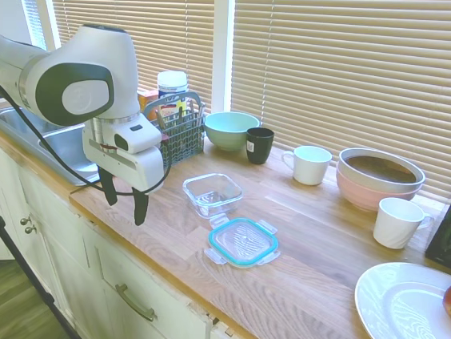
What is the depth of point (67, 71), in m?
0.394
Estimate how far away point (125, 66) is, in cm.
46.4
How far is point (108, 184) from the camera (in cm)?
63.0
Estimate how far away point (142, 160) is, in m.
0.494
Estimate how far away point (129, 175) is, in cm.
54.3
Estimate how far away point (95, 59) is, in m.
0.430
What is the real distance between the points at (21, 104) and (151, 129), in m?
0.191
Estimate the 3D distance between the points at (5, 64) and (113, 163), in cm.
21.9
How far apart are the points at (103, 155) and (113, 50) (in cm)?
20.2
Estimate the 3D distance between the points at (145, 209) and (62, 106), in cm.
26.4
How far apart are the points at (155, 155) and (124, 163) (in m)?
0.066
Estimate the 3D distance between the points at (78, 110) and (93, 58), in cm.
7.6
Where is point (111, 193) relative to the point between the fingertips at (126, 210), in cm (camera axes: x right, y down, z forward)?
-3.3, -3.4, 0.6
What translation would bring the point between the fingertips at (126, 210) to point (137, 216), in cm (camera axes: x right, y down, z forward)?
3.0, 0.7, -4.3
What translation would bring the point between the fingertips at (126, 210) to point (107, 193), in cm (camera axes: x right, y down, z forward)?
-4.1, -3.4, 0.4
